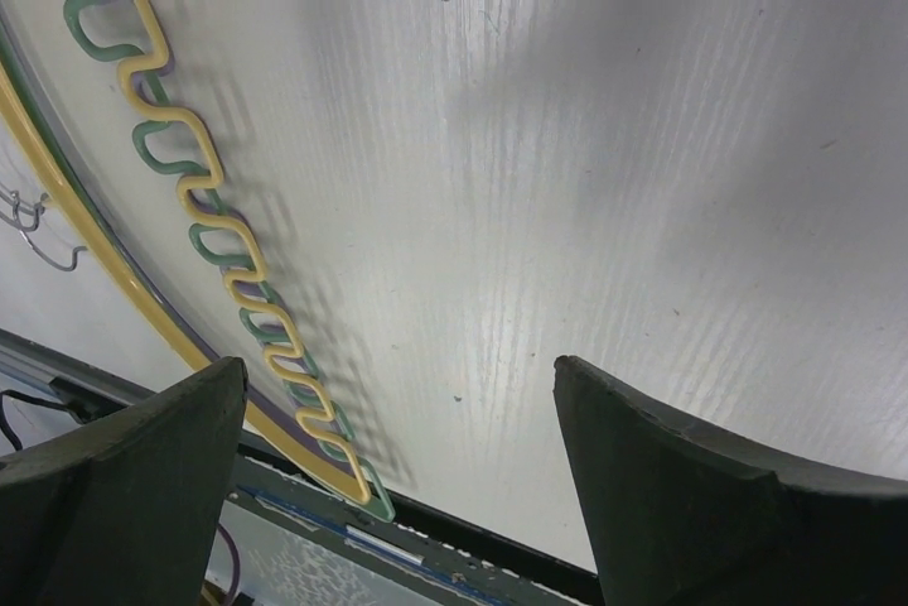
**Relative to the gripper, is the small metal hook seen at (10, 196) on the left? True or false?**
true

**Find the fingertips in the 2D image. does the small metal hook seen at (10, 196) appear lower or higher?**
higher

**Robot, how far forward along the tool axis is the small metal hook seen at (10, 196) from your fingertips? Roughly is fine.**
19 centimetres

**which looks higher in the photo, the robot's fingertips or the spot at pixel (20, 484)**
the robot's fingertips

